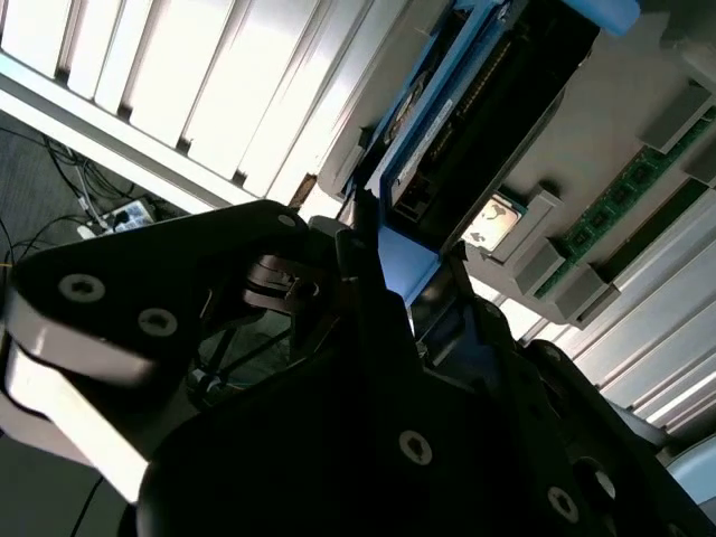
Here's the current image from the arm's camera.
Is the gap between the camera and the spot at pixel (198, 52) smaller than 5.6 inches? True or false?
false
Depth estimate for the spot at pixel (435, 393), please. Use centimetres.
8.4 centimetres
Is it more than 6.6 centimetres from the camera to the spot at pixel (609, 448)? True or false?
true
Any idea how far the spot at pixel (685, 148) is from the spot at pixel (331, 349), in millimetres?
240 millimetres
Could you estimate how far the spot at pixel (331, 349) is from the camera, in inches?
3.4 inches
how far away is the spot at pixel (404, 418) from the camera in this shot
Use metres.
0.069 metres
